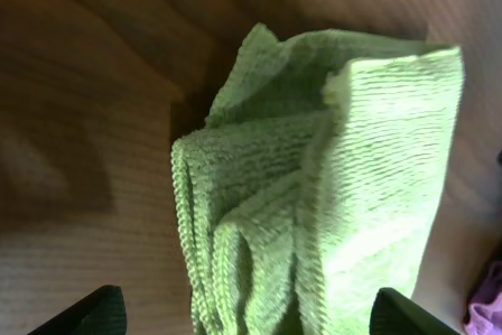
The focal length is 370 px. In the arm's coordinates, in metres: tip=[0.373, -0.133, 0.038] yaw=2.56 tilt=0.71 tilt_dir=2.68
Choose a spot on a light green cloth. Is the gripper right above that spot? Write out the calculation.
Light green cloth: at (310, 168)
Going straight down, the gripper lands at: (151, 232)
Error right in the image ≈ 0.038 m
Error up in the image ≈ 0.026 m
Image right, in the arm's axes = (cos(yaw), sin(yaw)) = (cos(2.56), sin(2.56)) = (-0.836, 0.549)
Image up, in the arm's axes = (-sin(yaw), cos(yaw)) = (-0.549, -0.836)
Move = error right × image right + error up × image up = 0.038 × (-0.836, 0.549) + 0.026 × (-0.549, -0.836) = (-0.046, -0.001) m
Goal = tip + move = (0.373, -0.133) + (-0.046, -0.001) = (0.327, -0.134) m
Distance to move = √((-0.046)² + (-0.001)²) = 0.046 m
Lined up (within 0.02 m)? 0.046 ≥ 0.02, so no
